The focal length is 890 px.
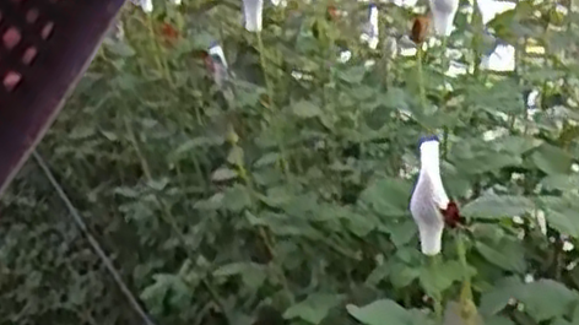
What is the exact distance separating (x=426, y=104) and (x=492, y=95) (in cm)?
18.5

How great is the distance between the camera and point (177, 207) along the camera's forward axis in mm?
1854

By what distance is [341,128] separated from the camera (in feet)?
4.466

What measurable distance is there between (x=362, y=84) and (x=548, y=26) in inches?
9.84

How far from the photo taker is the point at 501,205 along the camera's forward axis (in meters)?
0.691

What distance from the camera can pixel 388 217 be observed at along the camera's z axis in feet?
3.164

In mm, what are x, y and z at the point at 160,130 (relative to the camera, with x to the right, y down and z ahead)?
(-255, -63, 1763)

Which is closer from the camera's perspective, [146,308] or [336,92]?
[336,92]

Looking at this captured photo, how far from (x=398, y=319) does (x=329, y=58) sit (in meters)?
0.597

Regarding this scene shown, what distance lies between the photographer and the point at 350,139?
1389 millimetres

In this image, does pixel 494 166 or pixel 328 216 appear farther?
pixel 328 216

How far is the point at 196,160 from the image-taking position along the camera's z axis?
175.1cm

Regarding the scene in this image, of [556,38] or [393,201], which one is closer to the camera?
[393,201]

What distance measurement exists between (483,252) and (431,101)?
0.187m

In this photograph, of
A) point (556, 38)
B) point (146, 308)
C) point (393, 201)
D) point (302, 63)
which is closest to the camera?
point (393, 201)

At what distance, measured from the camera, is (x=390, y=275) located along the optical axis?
102.7 centimetres

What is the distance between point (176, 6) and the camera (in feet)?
5.790

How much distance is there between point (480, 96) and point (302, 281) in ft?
1.225

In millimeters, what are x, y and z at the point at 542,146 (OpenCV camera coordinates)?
(285, -18, 990)

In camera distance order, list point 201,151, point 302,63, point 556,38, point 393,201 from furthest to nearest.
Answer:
point 201,151
point 302,63
point 556,38
point 393,201

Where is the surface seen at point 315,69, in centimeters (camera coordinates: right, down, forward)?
(4.0, -14.2, 134.9)

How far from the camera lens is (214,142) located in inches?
68.39

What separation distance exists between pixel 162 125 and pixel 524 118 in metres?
0.900
